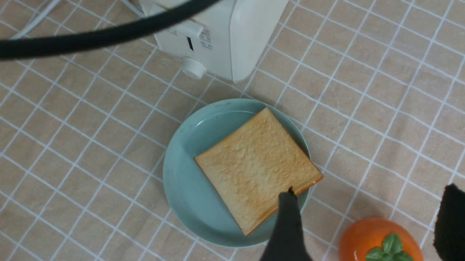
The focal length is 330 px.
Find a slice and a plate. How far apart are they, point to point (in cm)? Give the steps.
Slice: at (255, 164), depth ≈ 40.4 cm
Plate: at (199, 207), depth ≈ 41.8 cm
Gap across the image ≈ 9.1 cm
Depth gap = 41.8 − 40.4 = 1.4 cm
Distance = √(gap across the image² + depth gap²) = √(9.1² + 1.4²) = 9.2 cm
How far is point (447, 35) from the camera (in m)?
0.46
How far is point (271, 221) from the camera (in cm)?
40.5
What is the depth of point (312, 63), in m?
0.47
